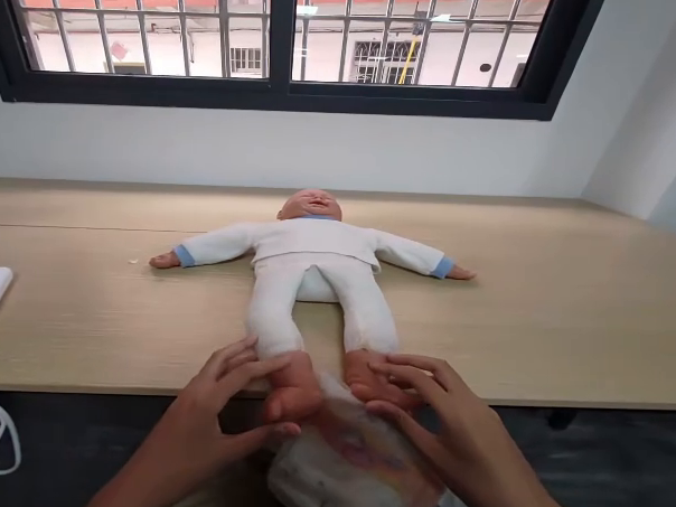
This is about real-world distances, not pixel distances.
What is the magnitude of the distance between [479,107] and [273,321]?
95.9cm

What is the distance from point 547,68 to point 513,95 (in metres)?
0.10

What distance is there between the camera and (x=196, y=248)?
1.696 feet

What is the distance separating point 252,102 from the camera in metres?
0.80

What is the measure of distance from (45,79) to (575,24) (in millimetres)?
1288

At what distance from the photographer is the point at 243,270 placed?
558mm

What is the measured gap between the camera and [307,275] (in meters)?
0.45

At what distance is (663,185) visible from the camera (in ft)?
3.17

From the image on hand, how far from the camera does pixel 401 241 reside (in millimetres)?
583

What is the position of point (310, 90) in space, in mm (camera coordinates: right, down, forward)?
(-75, -576, 873)

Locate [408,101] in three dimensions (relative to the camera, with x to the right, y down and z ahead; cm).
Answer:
(19.0, -54.7, 93.1)

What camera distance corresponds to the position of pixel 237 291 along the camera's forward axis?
50.8 centimetres

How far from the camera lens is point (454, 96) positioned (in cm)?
94.1

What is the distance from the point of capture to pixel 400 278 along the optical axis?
0.57 m

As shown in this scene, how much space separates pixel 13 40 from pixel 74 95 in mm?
205

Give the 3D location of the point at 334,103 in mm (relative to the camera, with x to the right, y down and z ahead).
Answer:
(-10, -524, 881)

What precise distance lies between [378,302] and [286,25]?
85.8cm
